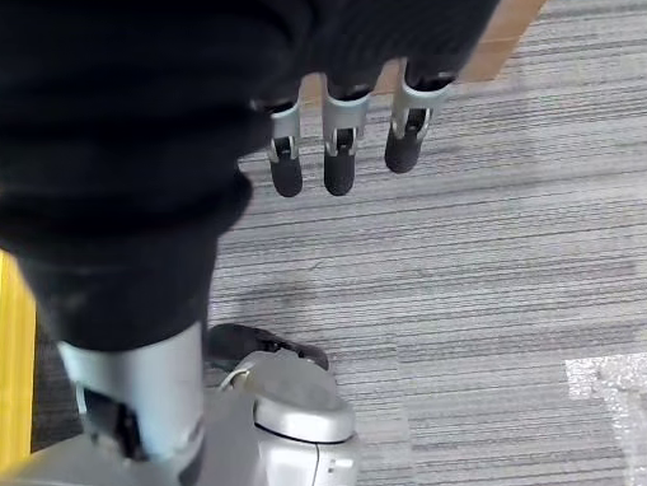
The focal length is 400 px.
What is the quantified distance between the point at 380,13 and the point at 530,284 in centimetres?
64.2

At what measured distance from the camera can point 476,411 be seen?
586 millimetres

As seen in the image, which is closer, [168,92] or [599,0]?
[168,92]

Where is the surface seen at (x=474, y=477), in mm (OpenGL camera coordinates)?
(209, -327, -561)

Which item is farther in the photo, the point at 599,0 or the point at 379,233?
the point at 599,0

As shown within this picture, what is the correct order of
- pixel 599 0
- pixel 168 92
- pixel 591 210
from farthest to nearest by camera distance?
pixel 599 0 > pixel 591 210 > pixel 168 92

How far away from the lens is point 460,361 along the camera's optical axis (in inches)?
23.83

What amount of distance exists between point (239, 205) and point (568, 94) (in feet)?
2.622

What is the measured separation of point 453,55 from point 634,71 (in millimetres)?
815

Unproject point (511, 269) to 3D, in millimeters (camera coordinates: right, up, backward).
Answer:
(281, -42, -644)

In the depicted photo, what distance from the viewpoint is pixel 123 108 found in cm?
4.7

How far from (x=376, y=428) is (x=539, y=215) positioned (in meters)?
0.407

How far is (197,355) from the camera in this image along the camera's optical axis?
7.3 centimetres

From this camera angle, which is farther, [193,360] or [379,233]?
[379,233]

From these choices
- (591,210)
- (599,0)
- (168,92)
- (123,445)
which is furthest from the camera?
(599,0)

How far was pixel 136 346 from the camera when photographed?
0.062 m

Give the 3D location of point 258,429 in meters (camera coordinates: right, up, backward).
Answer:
(-0.043, -0.124, -0.255)

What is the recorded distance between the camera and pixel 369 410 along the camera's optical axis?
58.2cm

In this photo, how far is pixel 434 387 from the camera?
1.950 ft

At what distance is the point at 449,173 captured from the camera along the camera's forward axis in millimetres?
681

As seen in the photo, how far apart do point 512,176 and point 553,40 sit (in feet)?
0.821

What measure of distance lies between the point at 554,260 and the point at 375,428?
1.207ft

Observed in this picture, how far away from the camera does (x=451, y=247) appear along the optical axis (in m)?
0.651
